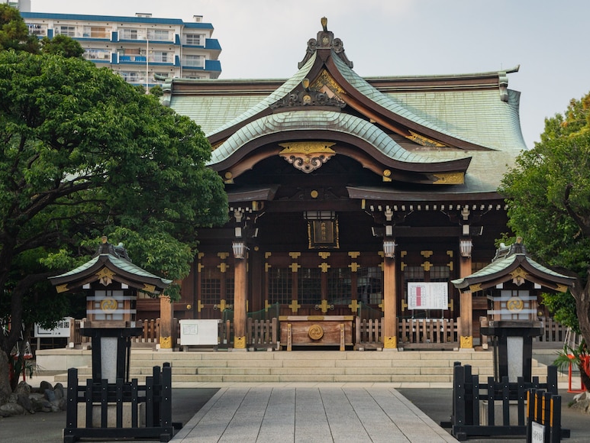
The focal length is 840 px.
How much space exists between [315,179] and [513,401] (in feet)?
47.2

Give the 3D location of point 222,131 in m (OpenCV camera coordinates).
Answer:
(-2.49, -3.09, 28.86)

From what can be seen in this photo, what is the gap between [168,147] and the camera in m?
19.6

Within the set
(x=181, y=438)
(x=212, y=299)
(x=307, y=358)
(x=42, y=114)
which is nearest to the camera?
(x=181, y=438)

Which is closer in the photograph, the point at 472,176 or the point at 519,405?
the point at 519,405

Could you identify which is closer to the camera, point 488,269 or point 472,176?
point 488,269

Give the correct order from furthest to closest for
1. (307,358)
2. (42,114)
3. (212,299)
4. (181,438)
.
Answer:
(212,299)
(307,358)
(42,114)
(181,438)

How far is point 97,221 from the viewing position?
20.1 meters

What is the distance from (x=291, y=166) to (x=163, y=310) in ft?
20.4

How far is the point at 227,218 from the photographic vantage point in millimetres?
22179

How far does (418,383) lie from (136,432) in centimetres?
1080

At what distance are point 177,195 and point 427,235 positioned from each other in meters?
10.0

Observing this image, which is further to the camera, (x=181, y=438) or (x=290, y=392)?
(x=290, y=392)

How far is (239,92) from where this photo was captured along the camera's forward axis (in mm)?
36231

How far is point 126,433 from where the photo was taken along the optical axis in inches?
555

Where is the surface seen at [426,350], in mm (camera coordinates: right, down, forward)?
(4084, 4024, 25918)

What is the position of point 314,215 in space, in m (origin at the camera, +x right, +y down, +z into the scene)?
(0.66, -0.19, 27.85)

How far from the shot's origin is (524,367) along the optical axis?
15.0 m

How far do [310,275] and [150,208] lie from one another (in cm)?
1052

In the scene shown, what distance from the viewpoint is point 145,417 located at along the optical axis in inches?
583

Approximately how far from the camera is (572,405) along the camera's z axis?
60.5 feet

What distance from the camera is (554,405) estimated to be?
31.3ft

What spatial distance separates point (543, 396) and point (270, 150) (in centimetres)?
1732
